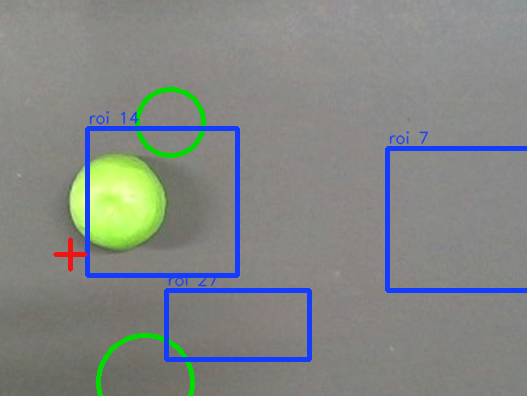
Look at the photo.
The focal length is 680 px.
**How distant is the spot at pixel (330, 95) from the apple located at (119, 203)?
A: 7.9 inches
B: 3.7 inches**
A

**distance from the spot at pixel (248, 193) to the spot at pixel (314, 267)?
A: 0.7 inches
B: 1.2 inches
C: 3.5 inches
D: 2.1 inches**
C

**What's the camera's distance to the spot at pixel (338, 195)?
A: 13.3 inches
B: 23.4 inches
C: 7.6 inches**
B

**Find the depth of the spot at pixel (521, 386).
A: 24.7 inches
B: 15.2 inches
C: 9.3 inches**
A

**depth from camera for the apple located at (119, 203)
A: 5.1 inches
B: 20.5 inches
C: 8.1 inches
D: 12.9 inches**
B

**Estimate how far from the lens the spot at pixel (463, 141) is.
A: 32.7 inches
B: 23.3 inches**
B

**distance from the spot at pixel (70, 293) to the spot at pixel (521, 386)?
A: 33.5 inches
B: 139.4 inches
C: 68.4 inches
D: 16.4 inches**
D

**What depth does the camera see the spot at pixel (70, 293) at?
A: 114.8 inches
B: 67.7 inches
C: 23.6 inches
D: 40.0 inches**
C

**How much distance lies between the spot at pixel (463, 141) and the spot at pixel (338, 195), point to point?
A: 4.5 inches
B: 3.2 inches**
A

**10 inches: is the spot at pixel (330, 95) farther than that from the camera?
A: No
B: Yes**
B

